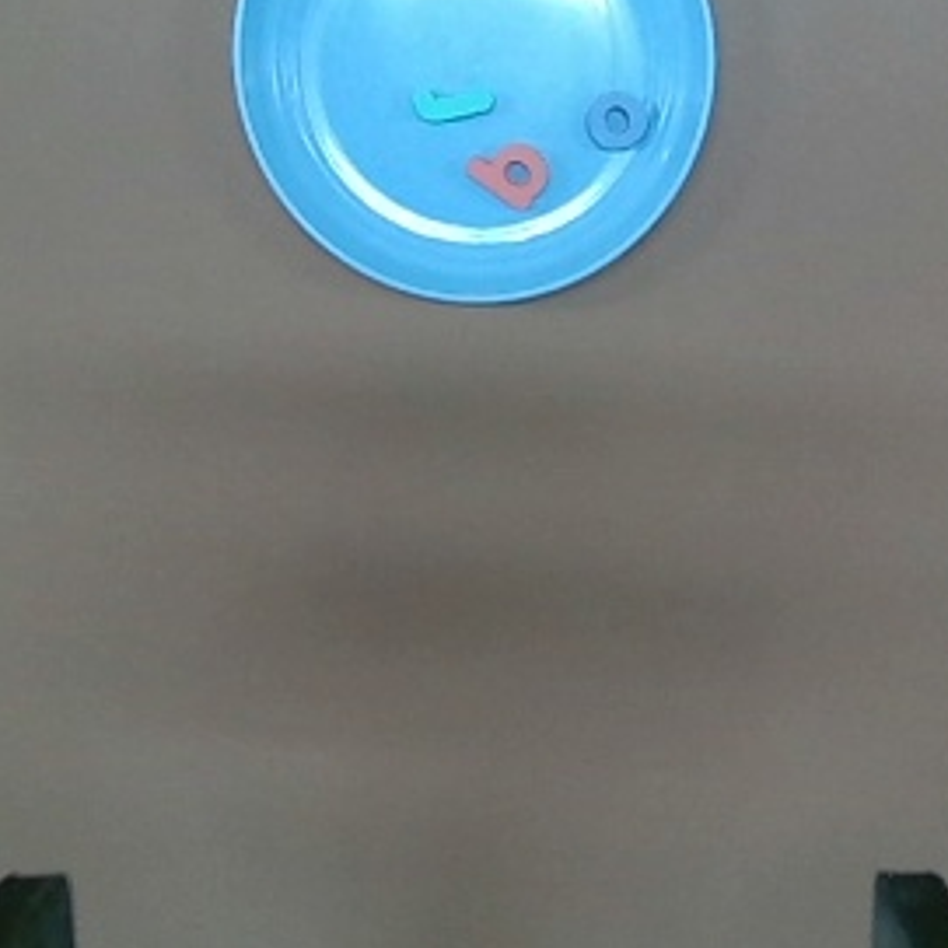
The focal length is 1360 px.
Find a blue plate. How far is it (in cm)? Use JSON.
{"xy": [470, 22], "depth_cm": 56.9}
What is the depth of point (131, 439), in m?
0.615
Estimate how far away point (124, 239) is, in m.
0.595
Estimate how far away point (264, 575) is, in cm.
62.9
